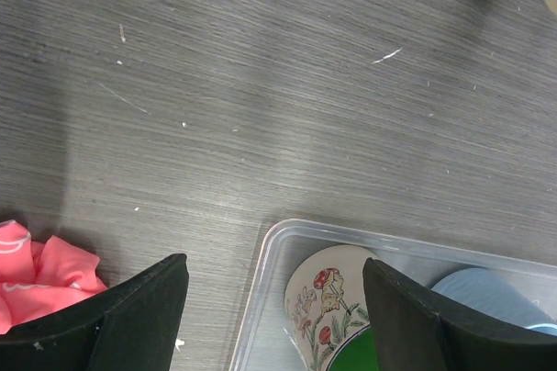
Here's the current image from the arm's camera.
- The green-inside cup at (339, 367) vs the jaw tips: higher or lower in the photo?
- Lower.
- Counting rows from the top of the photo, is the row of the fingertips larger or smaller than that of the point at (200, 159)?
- Larger.
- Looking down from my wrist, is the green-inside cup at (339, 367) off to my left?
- No.
